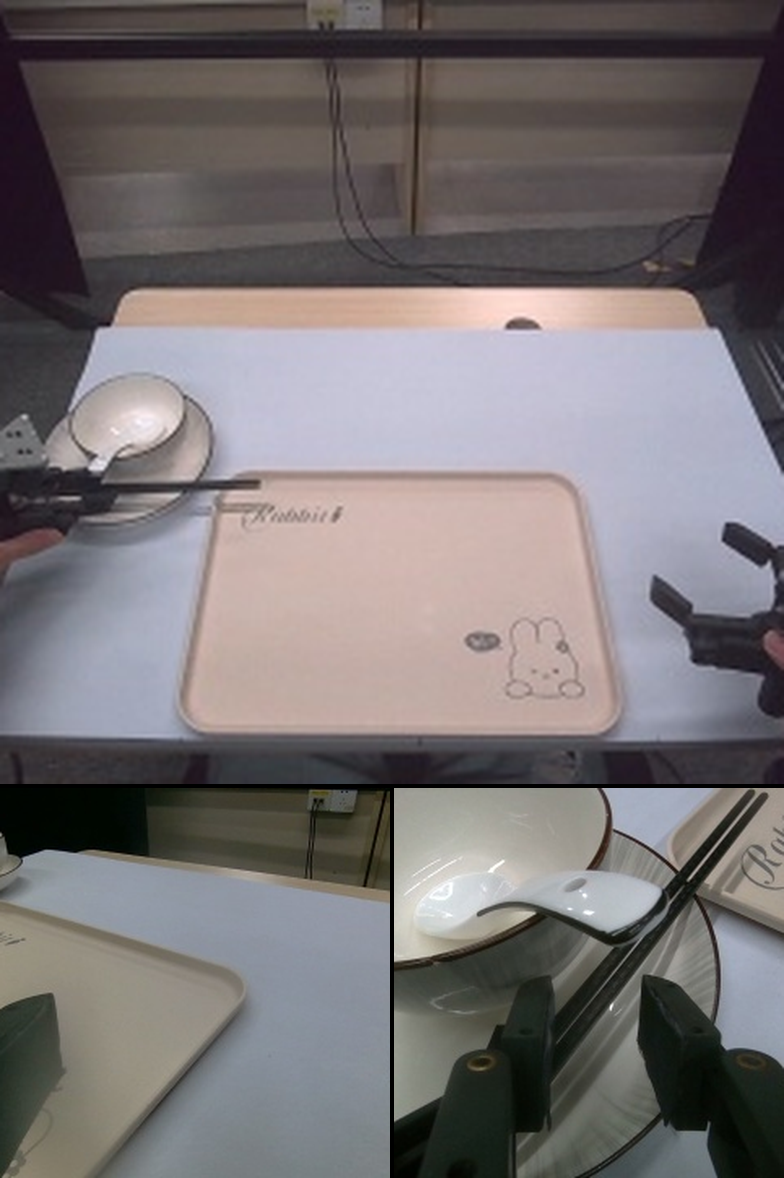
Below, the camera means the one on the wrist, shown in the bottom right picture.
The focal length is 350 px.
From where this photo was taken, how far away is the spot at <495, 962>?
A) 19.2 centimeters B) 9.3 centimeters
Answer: B) 9.3 centimeters
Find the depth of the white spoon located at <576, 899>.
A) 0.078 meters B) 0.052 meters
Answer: A) 0.078 meters
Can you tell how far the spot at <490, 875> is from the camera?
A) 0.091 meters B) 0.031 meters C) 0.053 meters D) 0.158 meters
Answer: D) 0.158 meters
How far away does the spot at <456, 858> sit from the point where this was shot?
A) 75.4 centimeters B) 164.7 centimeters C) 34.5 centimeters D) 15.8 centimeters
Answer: D) 15.8 centimeters
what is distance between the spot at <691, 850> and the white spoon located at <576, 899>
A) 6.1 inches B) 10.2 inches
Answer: A) 6.1 inches
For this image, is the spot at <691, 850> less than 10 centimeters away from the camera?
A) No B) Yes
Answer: A) No
